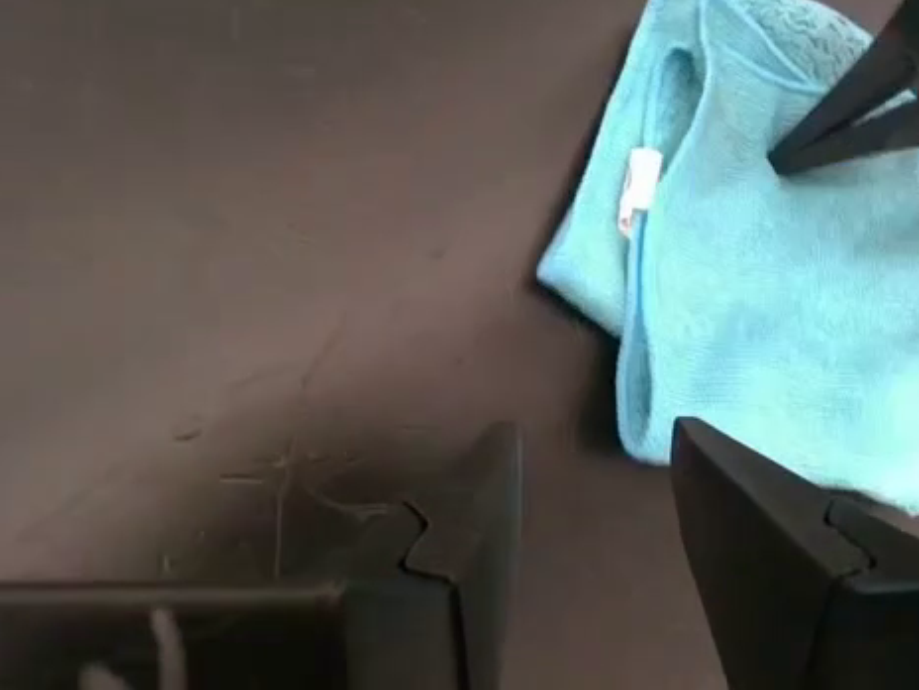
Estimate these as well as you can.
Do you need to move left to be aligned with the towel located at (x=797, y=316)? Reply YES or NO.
NO
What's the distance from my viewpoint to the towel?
0.215 m
